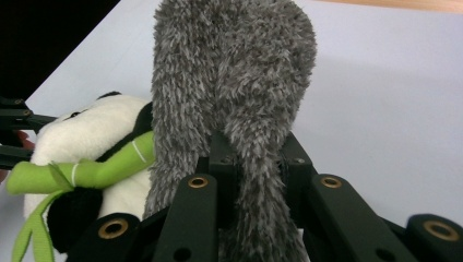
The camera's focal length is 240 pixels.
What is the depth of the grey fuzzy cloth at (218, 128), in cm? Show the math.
Real size ≈ 6.2 cm
Edges: (153, 126), (290, 132)
Size in the image = sqrt((290 - 153)^2 + (132 - 126)^2) = 137 px
Distance = focal length * real size / size in the image = 240 * 6.2 / 137 = 10.9 cm
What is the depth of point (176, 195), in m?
0.066
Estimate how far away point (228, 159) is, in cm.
8.1
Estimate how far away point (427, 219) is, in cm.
5.7
